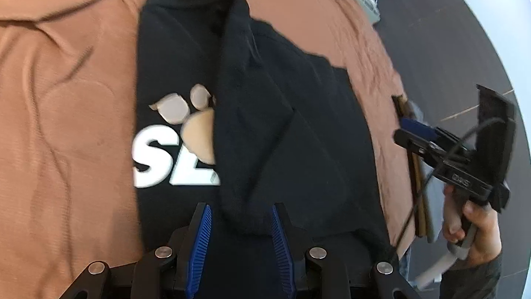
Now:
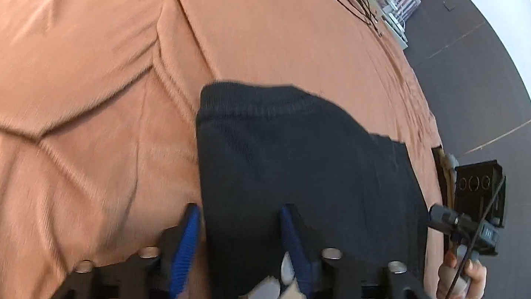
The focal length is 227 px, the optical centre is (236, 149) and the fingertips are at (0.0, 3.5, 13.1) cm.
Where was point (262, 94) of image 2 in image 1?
out of view
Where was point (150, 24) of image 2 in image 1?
out of view
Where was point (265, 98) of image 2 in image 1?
out of view
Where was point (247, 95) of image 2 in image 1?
out of view
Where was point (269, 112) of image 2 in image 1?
[187, 4]
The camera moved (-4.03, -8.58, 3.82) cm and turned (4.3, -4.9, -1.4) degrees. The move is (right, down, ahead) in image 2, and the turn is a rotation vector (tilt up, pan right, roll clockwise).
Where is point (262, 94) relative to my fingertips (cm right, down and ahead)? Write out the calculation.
Match in image 1: out of view, so can't triangulate
Estimated depth: about 14.4 cm
Right of the camera = (x - centre x) * depth / focal length = (262 - 236) * 14.4 / 227 = 1.6 cm
Down from the camera = (y - centre y) * depth / focal length = (94 - 149) * 14.4 / 227 = -3.5 cm
From the fingertips = (right, down, depth) - fingertips = (1.6, -3.5, 14.4) - (0.0, 3.5, 13.1) = (1.6, -7.0, 1.3) cm
Between the fingers? no
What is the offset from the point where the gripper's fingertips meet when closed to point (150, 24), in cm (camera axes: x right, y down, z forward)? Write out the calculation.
Match in image 1: out of view, so can't triangulate
Estimated depth: about 14.2 cm
Right of the camera: about -6.4 cm
Down from the camera: about -9.3 cm
From the fingertips = (right, down, depth) - fingertips = (-6.4, -9.3, 14.2) - (0.0, 3.5, 13.1) = (-6.4, -12.8, 1.1) cm
Between the fingers? no
